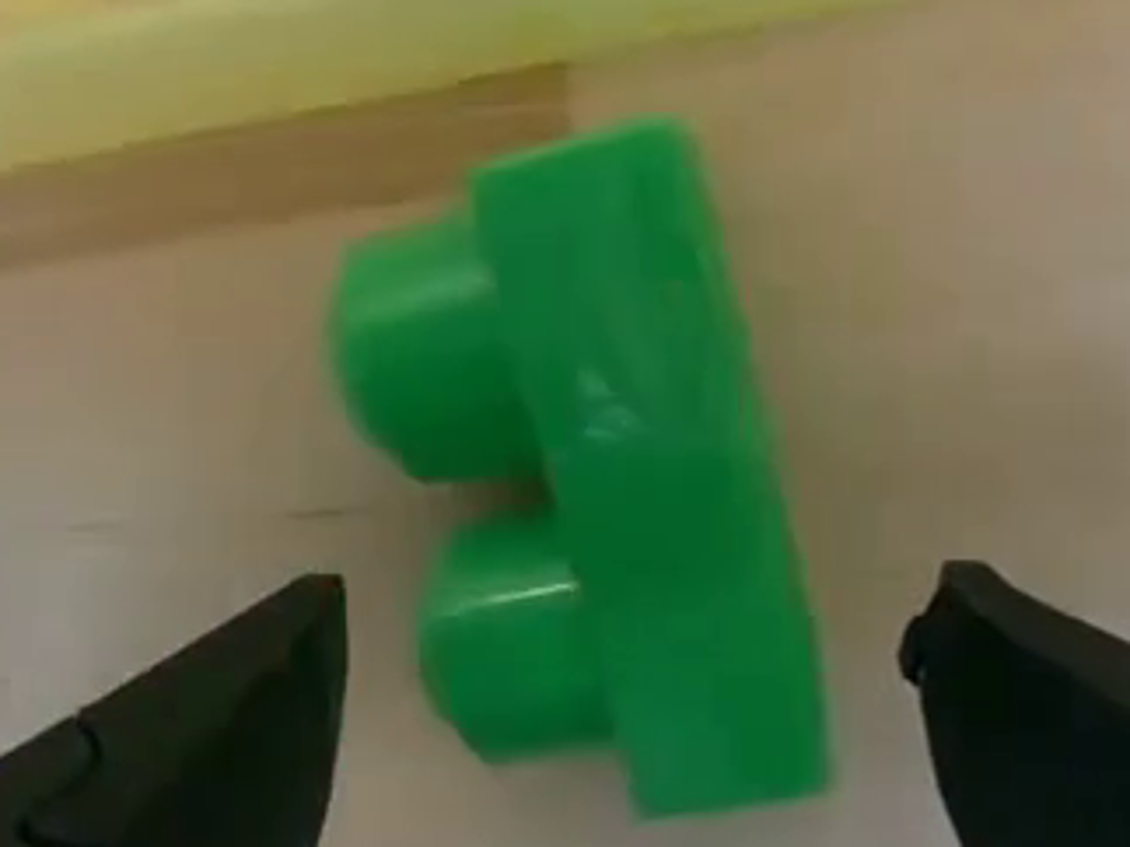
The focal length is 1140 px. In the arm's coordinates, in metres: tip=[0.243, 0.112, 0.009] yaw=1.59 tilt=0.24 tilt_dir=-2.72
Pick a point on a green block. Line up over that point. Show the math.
Green block: at (540, 334)
Where the gripper would land: (629, 614)
Offset right in the picture ≈ -0.007 m
Offset up in the picture ≈ 0.027 m
Picture right, in the arm's axes = (cos(yaw), sin(yaw)) = (cos(1.59), sin(1.59)) = (-0.019, 1.000)
Picture up, in the arm's axes = (-sin(yaw), cos(yaw)) = (-1.000, -0.019)
Move = offset right · picture right + offset up · picture up = -0.007 · (-0.019, 1.000) + 0.027 · (-1.000, -0.019) = (-0.027, -0.008) m
New position = tip + move = (0.243, 0.112) + (-0.027, -0.008) = (0.216, 0.104) m
Distance to move = √((-0.027)² + (-0.008)²) = 0.028 m
Lined up to begin with (within 0.02 m)? 0.028 ≥ 0.02, so no
